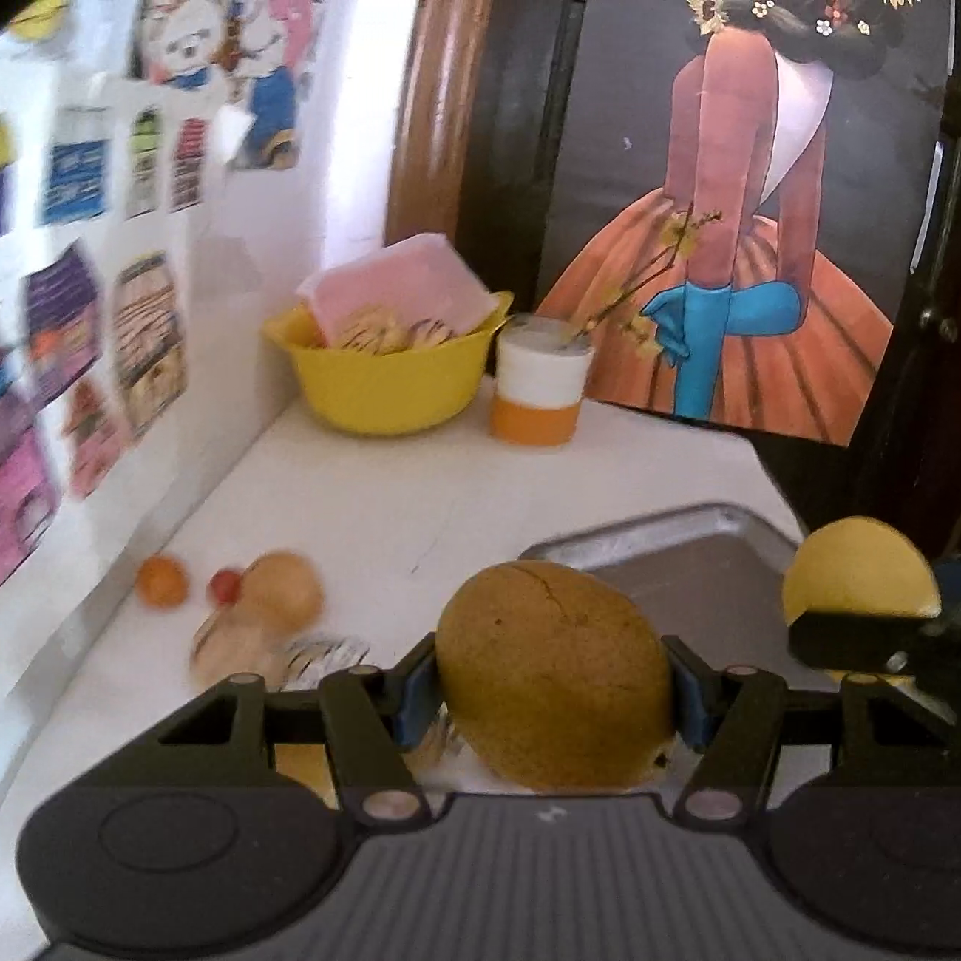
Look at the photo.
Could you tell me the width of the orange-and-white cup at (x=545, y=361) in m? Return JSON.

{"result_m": 0.076}

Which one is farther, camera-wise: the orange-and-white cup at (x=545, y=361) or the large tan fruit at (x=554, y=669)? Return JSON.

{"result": "orange-and-white cup"}

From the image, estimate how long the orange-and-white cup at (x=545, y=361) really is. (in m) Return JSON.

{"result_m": 0.114}

